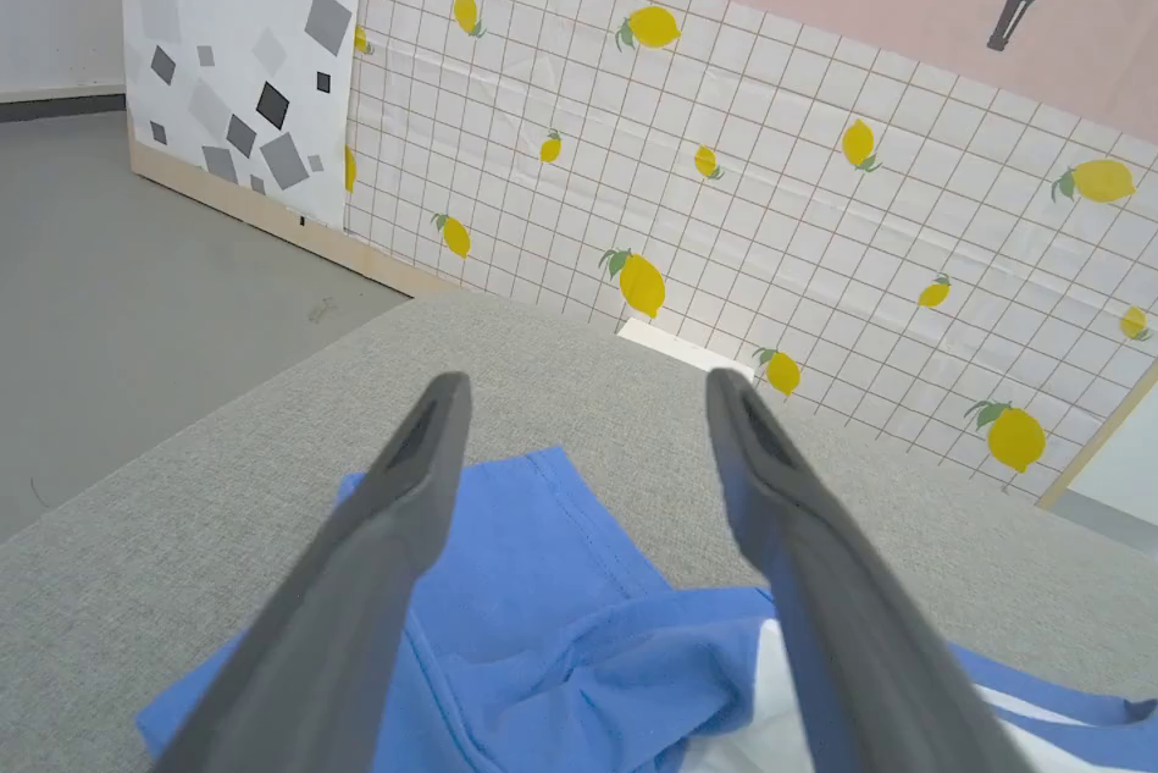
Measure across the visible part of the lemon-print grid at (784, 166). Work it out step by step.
Actual size ≈ 45.1 cm
Endpoints: (717, 350), (832, 36)
Size in the image = √((832 − 717)² + (350 − 36)²) = 334 px
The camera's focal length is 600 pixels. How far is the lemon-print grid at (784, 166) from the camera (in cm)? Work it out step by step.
Distance from the camera = focal length × actual size ÷ size in the image = 600 × 45.1 ÷ 334 = 81.0 cm
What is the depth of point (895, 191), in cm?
77.5
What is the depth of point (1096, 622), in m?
0.298
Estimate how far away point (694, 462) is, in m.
0.338
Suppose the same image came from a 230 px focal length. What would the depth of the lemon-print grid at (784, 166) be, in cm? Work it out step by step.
Distance from the camera = focal length × actual size ÷ size in the image = 230 × 45.1 ÷ 334 = 31.1 cm
